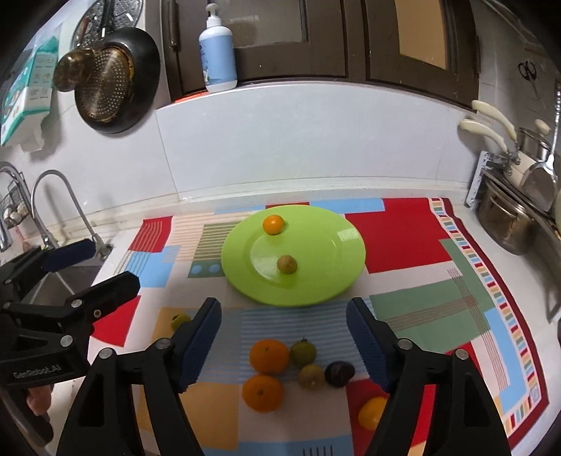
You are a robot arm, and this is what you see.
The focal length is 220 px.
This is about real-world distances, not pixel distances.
I'd like to know the distance between the point at (158, 173) and the point at (286, 112). Use a full sentence.

Between the point at (158, 173) and the point at (286, 112), the distance is 10.9in.

Distance from the point at (305, 111) to the point at (137, 253)? Use a full sentence.

The distance from the point at (137, 253) to the point at (305, 111) is 15.9in.

please estimate depth for the point at (286, 112)
Use a full sentence.

Along the camera's viewing axis, the point at (286, 112) is 12.5in out.

how far is the point at (437, 156) from the point at (185, 319) in real life
Use a full sentence.

The straight-line distance between the point at (185, 319) and the point at (437, 156) is 21.8in.

